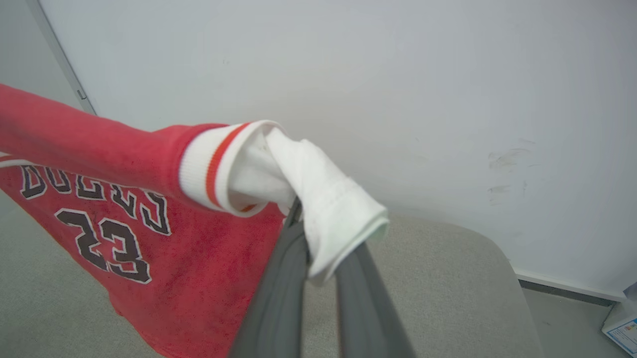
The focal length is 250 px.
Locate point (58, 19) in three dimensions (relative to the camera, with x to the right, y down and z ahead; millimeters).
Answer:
(-785, -478, 686)

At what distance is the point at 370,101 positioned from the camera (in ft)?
1.917

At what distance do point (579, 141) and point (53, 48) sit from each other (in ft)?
4.946

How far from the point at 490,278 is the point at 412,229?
161 mm

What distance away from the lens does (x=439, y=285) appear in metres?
0.415

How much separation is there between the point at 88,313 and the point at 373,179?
0.660m

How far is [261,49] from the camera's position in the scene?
584mm

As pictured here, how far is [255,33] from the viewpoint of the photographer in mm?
567

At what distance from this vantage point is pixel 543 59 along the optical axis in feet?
1.472

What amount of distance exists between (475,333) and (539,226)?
0.487 m

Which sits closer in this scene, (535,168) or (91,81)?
(535,168)

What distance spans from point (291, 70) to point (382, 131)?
27.2 cm

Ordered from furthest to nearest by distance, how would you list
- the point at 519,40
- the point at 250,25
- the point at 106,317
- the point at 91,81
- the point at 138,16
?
the point at 91,81 > the point at 138,16 > the point at 250,25 > the point at 519,40 > the point at 106,317

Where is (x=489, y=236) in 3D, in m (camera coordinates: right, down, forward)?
(0.515, 0.180, 0.708)

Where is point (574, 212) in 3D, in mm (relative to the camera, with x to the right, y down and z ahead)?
(674, 96, 600)

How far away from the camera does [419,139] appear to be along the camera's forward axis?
0.605 m

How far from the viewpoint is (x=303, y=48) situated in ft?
1.832

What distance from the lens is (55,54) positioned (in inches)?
29.82

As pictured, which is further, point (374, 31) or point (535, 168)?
point (535, 168)

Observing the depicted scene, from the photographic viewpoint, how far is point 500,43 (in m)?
0.455

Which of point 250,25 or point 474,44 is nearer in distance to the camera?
point 474,44

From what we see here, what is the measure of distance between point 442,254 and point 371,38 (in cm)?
46.6

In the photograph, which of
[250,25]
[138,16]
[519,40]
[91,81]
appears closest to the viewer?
[519,40]
